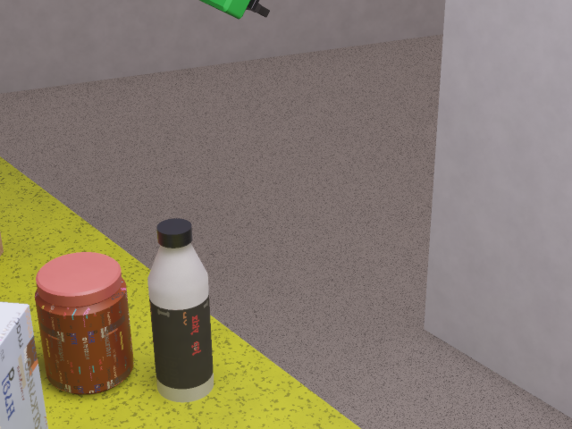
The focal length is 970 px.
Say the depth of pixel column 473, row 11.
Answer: 1973 millimetres.
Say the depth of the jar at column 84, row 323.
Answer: 847 millimetres.
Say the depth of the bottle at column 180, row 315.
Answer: 836 millimetres.
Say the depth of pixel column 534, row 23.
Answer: 1865 millimetres.
